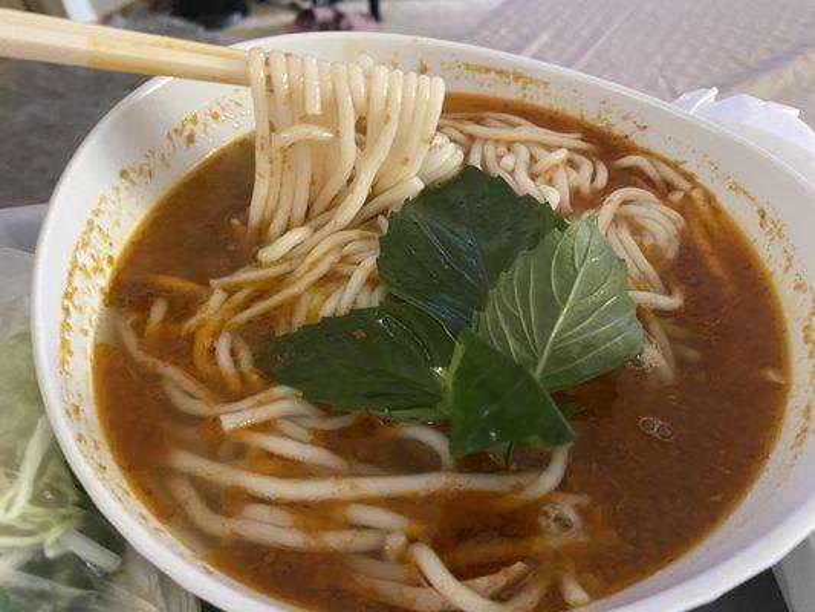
[request] Estimate depth: the green herb sprig at (x=473, y=320).
[reply] approx. 305 millimeters
[request] For my lab report, what is the width of the green herb sprig at (x=473, y=320)?
[reply] approx. 67 millimeters
[request] Taking depth into account, what's the distance between the basil leaf at (x=367, y=361) and the white noodle at (x=343, y=484)?
[reply] approx. 31 millimeters
[request] Actual length of the basil leaf at (x=367, y=361), please.
[reply] approx. 44 millimeters
